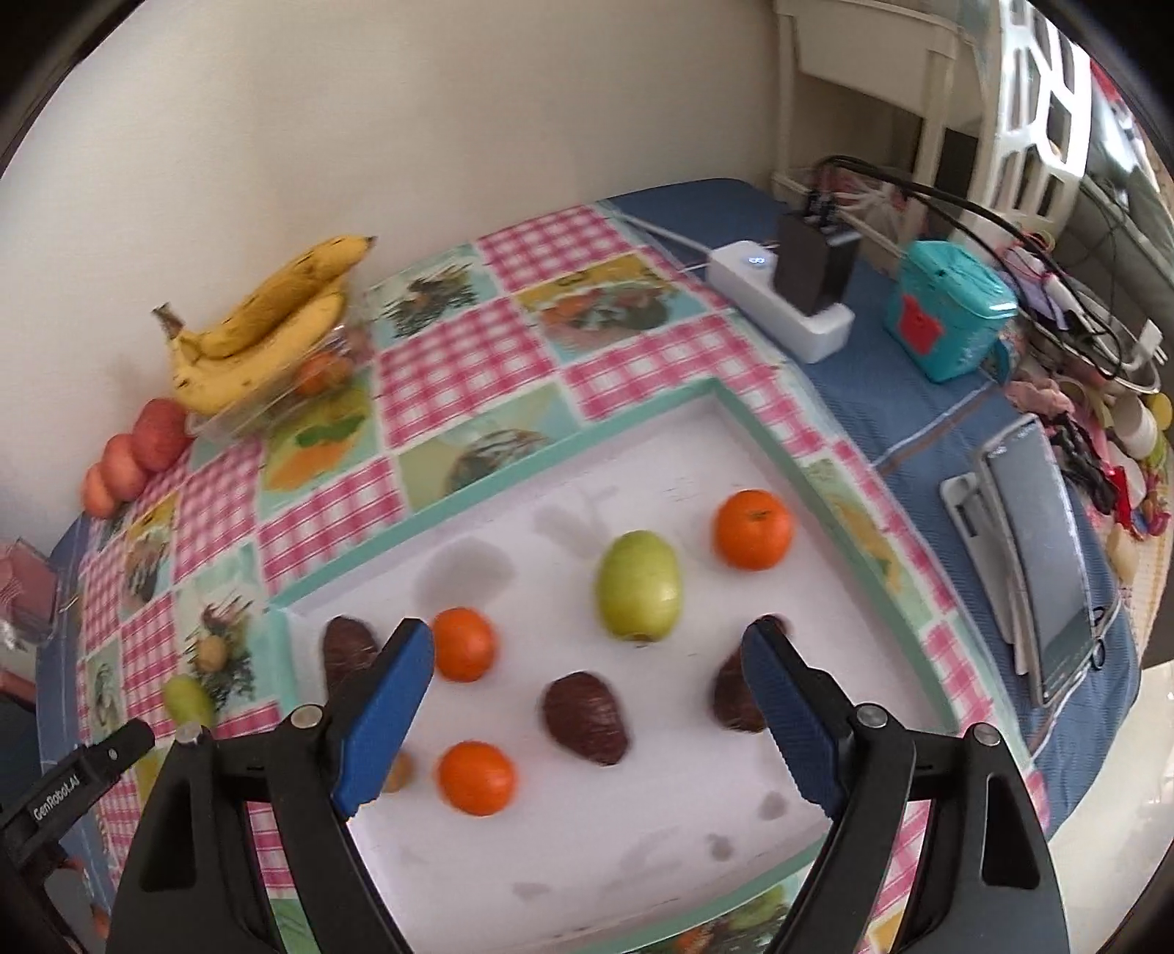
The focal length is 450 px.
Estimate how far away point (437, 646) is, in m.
0.189
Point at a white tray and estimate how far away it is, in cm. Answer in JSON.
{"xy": [596, 856], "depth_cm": 16.0}
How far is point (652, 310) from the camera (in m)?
0.301
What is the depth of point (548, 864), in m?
0.160
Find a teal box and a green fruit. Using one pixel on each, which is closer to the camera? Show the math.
Teal box: at (939, 329), depth ≈ 22.5 cm
Green fruit: at (637, 581), depth ≈ 18.3 cm
Depths: 18.3 < 22.5
Closer: green fruit
